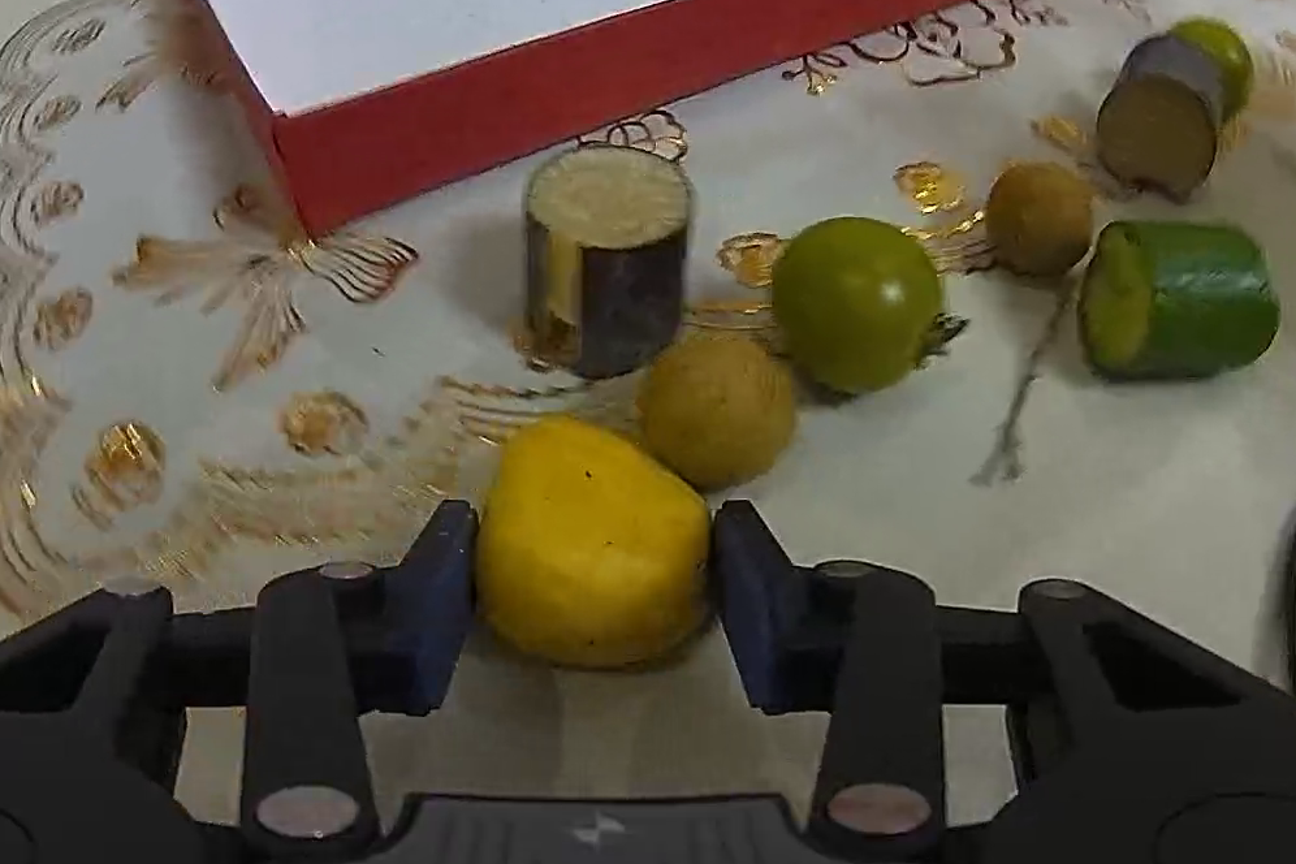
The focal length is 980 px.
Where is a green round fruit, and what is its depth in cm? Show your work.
Position in the image: (859, 306)
Edge pixels: (838, 217), (880, 391)
Span in pixels = √((880 - 838)² + (391 - 217)²) = 179 px
Physical span ≈ 3.5 cm
Distance from the camera = focal length · physical span / span in pixels = 980 · 3.5 / 179 = 19.2 cm
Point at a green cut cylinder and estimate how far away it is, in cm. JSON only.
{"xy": [1184, 299], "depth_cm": 17.8}
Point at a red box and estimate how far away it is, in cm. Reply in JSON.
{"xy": [683, 39], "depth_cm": 25.1}
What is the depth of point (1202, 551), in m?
0.162
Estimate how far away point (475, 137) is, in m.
0.238
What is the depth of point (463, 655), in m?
0.158
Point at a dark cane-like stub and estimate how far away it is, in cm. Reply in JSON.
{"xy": [608, 273], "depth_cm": 18.6}
